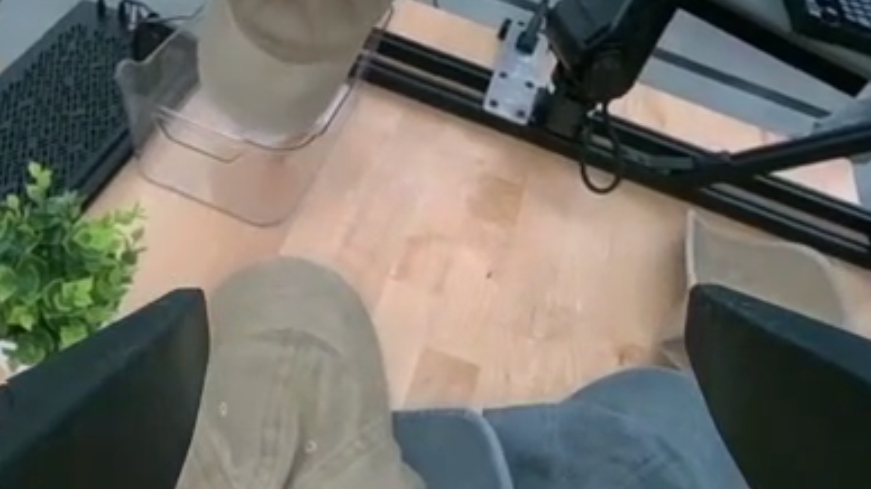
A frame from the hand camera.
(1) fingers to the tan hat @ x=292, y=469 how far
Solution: 37.7 centimeters
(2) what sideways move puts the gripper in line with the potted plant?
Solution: left 20.1 centimeters
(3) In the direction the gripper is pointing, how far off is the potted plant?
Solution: 27.1 centimeters
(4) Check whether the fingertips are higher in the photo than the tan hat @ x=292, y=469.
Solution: yes
